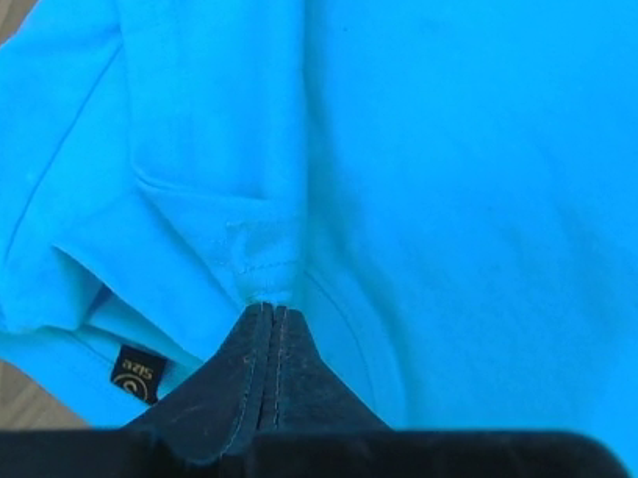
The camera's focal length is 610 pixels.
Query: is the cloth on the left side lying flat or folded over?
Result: folded over
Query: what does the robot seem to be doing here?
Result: it looks like it's handling a piece of clothing, maybe to fold it or spread it out.
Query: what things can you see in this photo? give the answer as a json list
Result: ["blue garment", "small black tag with light markings", "dark gripper", "brownish surface"]
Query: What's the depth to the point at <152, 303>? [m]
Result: About 0.187 meters.
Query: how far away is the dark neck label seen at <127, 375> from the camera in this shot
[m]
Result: About 0.201 meters.
